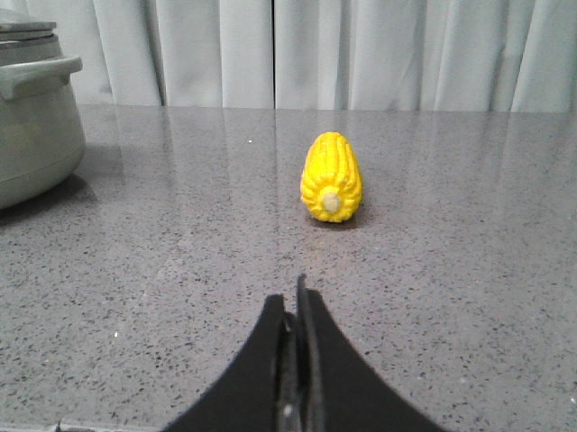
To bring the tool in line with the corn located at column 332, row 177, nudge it right.
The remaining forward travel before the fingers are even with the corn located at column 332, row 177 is 23cm.
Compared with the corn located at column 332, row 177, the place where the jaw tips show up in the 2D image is lower.
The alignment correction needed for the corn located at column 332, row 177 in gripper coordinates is 3cm to the right and 3cm down.
